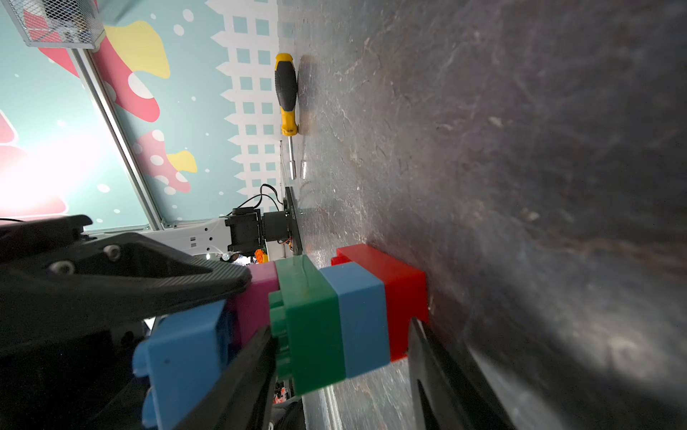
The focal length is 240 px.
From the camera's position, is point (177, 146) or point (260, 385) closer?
point (260, 385)

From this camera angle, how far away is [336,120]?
195 mm

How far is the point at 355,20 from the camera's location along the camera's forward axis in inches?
5.72

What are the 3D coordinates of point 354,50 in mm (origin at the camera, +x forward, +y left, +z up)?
(151, -10, 92)

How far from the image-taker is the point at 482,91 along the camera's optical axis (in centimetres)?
6.8

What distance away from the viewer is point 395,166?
0.379 ft

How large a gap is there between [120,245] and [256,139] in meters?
0.663

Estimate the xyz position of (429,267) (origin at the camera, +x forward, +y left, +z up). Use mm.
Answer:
(98, -37, -23)

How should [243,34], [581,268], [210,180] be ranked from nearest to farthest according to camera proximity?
[581,268]
[243,34]
[210,180]

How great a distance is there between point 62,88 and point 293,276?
80.4 cm

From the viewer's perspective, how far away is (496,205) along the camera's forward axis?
0.067 metres

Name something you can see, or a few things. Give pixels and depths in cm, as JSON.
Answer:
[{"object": "short blue brick", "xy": [361, 316], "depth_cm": 9.3}, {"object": "yellow-and-black screwdriver", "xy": [286, 92], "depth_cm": 35.2}]

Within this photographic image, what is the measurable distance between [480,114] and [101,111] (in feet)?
2.667

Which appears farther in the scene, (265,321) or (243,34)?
(243,34)

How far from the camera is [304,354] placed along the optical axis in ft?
0.286

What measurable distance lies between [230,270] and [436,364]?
9.5 centimetres

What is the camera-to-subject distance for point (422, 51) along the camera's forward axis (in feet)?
0.297

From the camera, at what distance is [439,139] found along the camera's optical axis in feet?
0.284
